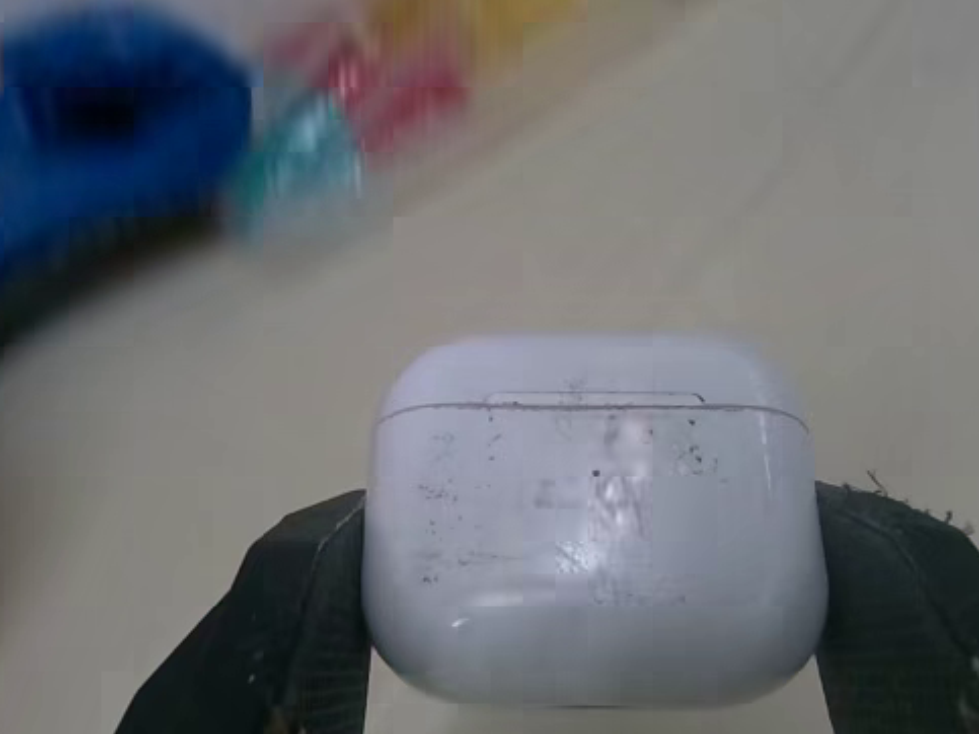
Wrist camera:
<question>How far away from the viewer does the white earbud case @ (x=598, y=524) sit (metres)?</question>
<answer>Maybe 0.082 metres.</answer>
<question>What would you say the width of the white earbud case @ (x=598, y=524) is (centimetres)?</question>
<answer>Approximately 4.9 centimetres.</answer>
